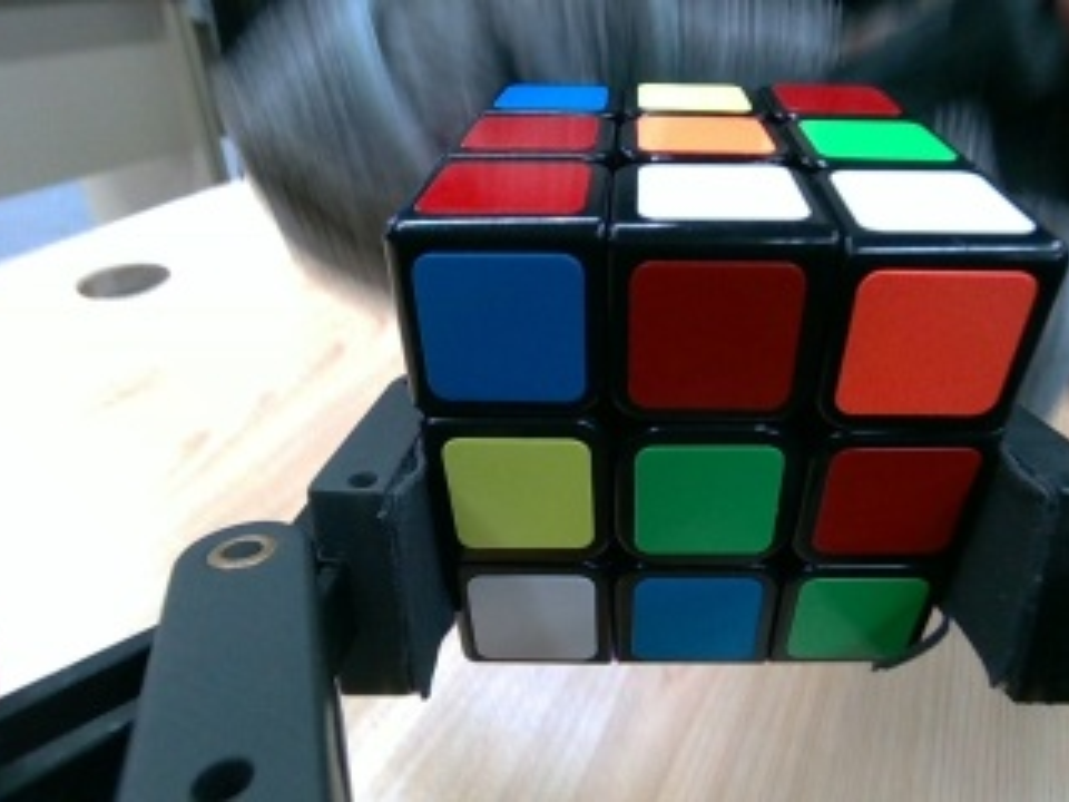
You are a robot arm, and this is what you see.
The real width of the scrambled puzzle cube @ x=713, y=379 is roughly 6.5 centimeters.
